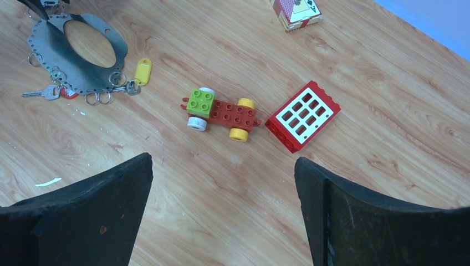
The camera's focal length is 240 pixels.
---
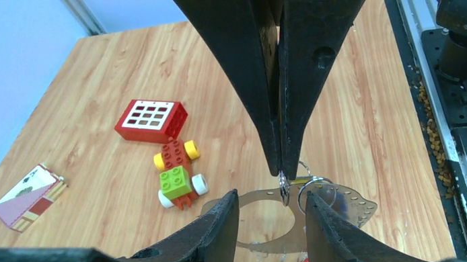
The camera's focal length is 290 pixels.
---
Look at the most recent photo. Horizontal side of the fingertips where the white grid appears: left
